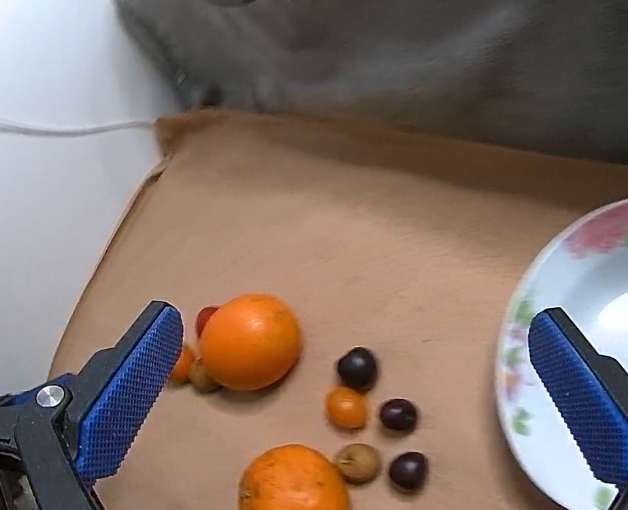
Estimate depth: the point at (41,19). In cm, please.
About 30.9 cm

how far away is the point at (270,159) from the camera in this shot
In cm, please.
About 38.7 cm

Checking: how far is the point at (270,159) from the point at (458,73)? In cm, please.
About 22.1 cm

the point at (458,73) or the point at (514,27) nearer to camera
The point at (514,27)

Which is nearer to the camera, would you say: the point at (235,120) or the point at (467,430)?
The point at (467,430)

